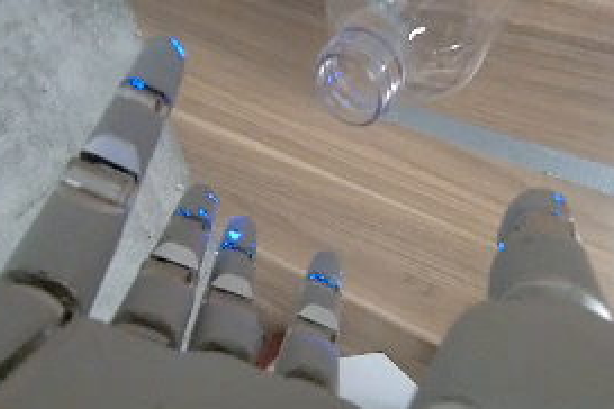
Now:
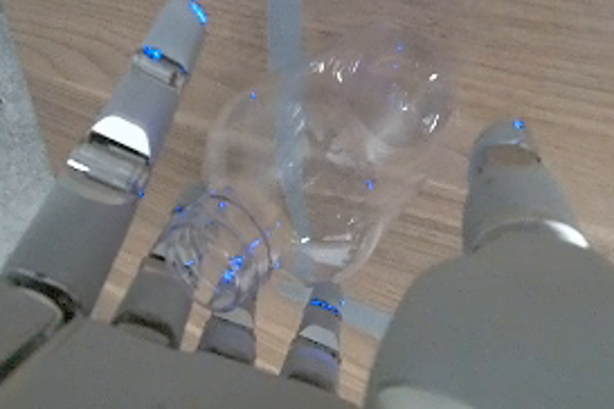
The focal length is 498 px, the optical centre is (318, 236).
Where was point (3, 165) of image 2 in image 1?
[88, 2]
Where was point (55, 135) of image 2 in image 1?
out of view
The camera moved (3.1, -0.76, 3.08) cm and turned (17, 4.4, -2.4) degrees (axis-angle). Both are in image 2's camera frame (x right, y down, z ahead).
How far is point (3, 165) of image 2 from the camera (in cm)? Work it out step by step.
In image 1: (88, 2)
Lens distortion: small, but non-square pixels can throw off triangulation
Depth by eye: about 36.5 cm
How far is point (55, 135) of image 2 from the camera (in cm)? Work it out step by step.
In image 1: out of view, so can't triangulate
Depth by eye: about 37.2 cm
